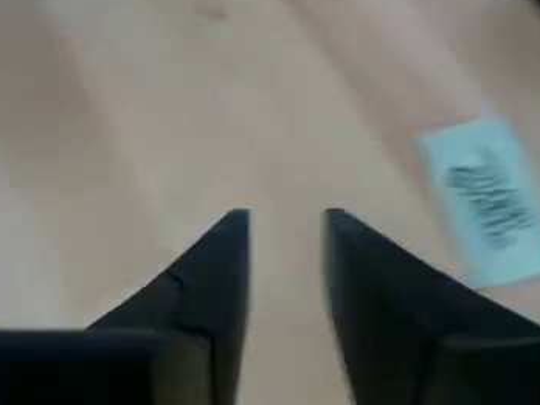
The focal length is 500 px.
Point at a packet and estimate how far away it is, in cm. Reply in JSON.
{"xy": [492, 202], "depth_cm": 19.3}
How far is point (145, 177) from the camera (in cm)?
20.9
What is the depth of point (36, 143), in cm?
21.8
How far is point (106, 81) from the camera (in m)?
0.22
